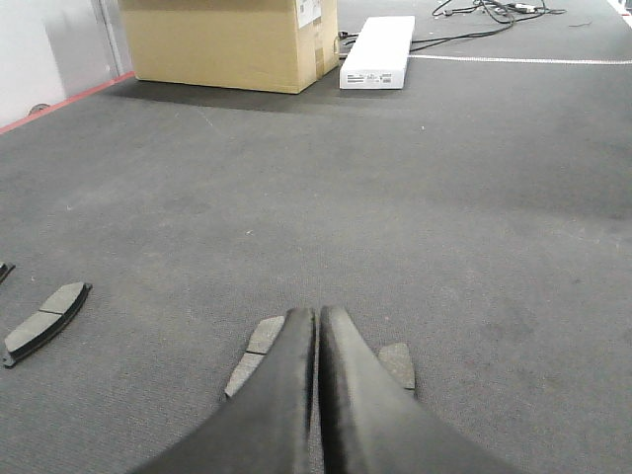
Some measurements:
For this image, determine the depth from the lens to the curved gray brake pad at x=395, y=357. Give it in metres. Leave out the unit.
0.413
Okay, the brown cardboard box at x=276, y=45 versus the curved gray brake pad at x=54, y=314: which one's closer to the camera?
curved gray brake pad
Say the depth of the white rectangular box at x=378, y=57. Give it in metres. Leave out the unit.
1.114
